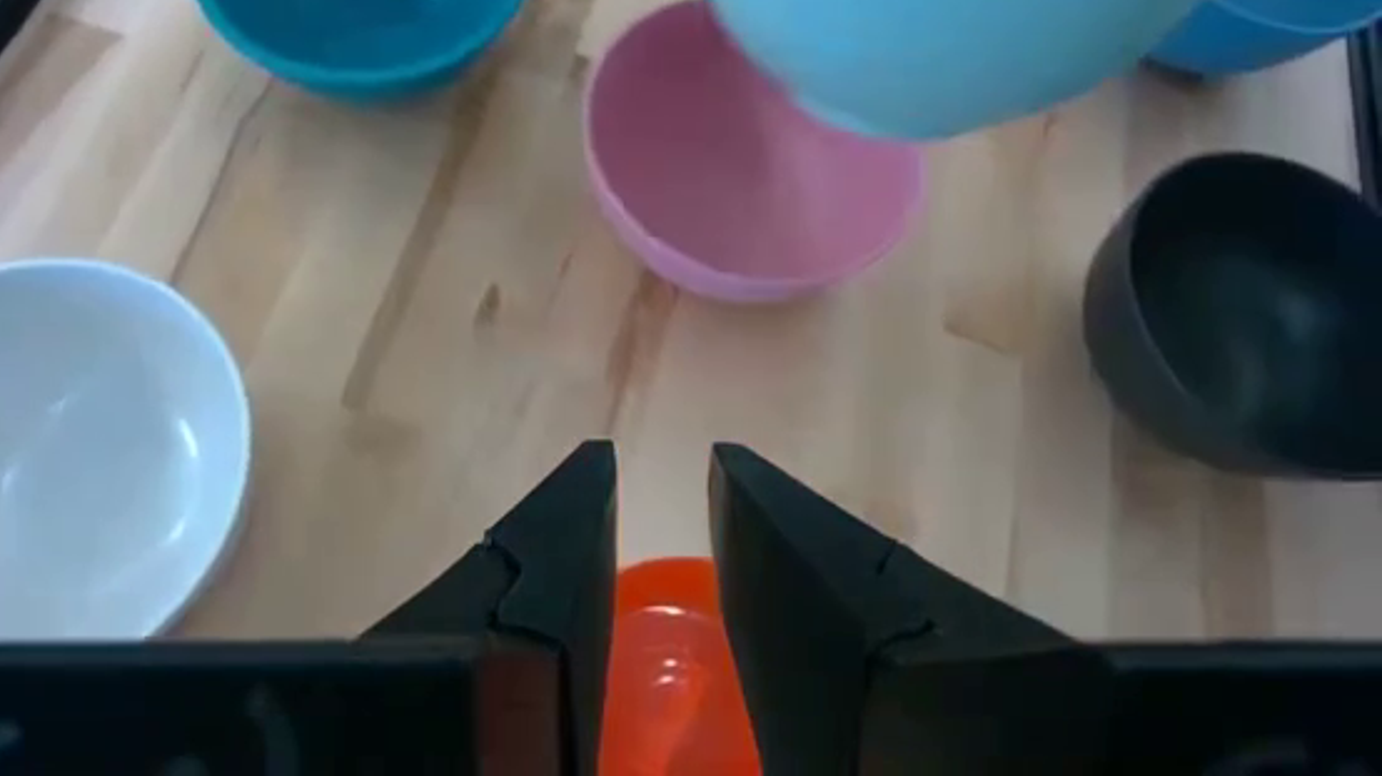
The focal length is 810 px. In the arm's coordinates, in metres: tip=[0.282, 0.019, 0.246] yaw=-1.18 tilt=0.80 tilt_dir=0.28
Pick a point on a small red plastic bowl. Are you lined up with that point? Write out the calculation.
Small red plastic bowl: pixel (664, 674)
Spot straight below the gripper: (550, 640)
Error right in the picture: about 0.047 m
Error up in the picture: about -0.013 m
Picture right, in the arm's axes = (cos(yaw), sin(yaw)) = (cos(-1.18), sin(-1.18)) = (0.381, -0.925)
Picture up, in the arm's axes = (-sin(yaw), cos(yaw)) = (0.925, 0.381)
Move = error right * picture right + error up * picture up = 0.047 * (0.381, -0.925) + (-0.013) * (0.925, 0.381) = (0.006, -0.048) m
New position = tip + move = (0.282, 0.019) + (0.006, -0.048) = (0.288, -0.029) m
Length of the move = sqrt(0.006^2 + (-0.048)^2) = 0.048 m
Lined up (within 0.02 m)? 0.048 >= 0.02, so no
